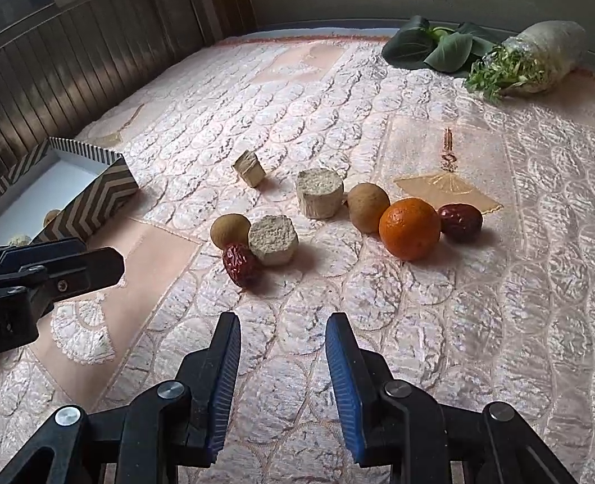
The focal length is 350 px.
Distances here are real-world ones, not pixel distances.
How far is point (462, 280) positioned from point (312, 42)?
1.499ft

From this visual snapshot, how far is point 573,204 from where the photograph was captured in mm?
185

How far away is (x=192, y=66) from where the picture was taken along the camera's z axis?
523 millimetres

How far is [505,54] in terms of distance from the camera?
0.859 ft

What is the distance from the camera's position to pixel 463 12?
497 millimetres

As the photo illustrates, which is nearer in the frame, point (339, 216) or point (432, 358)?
point (432, 358)

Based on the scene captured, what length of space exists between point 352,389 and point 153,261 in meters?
0.177

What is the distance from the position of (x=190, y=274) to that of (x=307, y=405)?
0.109m

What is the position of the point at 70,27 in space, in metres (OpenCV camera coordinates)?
(-0.365, -0.352, 0.393)

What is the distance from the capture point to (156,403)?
69mm

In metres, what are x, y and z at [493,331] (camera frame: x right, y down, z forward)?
(0.097, 0.044, 0.147)

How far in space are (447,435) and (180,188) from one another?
257 millimetres

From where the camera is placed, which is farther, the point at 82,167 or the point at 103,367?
the point at 82,167

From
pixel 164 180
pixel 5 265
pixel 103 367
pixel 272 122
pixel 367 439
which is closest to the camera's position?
pixel 367 439

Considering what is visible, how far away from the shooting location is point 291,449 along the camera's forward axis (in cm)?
12.9

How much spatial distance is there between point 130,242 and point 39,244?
8.4 cm

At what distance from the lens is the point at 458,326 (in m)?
0.153

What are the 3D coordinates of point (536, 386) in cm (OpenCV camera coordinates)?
(11.1, 6.6, 12.2)

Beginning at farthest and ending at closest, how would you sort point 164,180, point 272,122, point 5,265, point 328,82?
point 328,82 > point 272,122 > point 164,180 > point 5,265

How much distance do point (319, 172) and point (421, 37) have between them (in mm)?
296

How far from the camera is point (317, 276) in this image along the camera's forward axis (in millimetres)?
190

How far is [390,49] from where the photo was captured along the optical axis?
0.373 metres

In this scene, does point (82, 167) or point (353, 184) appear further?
point (82, 167)
